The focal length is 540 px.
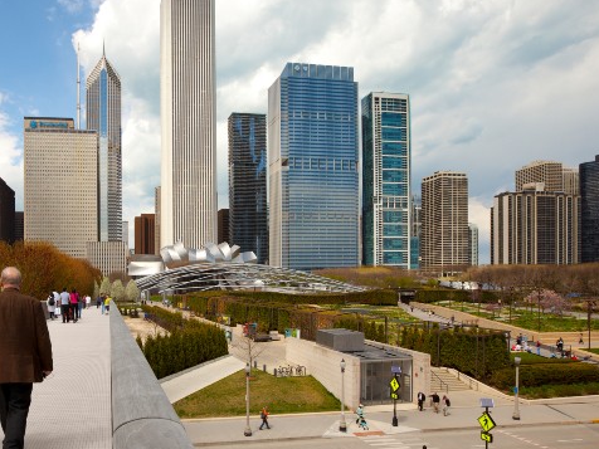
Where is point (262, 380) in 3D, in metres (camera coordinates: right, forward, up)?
(-2.24, 32.33, -9.35)

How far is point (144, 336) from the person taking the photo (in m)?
44.2

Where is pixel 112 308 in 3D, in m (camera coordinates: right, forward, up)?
(-6.65, 18.98, -3.00)

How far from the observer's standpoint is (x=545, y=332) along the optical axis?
175ft

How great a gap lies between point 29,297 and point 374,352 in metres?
28.8

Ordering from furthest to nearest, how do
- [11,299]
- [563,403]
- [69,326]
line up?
[563,403] > [69,326] > [11,299]

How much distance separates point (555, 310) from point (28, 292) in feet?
184

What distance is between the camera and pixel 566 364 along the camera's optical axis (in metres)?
35.8

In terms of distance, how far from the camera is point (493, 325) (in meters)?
59.0

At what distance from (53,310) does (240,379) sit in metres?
11.8

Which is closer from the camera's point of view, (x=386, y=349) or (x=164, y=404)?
(x=164, y=404)

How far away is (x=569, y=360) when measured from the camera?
38.6 m

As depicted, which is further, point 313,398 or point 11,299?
point 313,398

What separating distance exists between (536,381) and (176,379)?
71.6 ft

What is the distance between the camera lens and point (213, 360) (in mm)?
34999

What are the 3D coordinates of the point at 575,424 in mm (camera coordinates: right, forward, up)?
(14022, 28192, -10193)

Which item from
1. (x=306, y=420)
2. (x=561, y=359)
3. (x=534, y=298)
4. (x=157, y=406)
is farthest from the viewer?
(x=534, y=298)

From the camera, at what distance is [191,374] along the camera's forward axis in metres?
31.9

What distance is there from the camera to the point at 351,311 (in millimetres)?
65302

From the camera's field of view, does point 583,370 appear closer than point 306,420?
No

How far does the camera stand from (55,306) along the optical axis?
27173mm

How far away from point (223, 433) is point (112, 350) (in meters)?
20.1

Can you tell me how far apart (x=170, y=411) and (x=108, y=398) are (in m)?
4.68
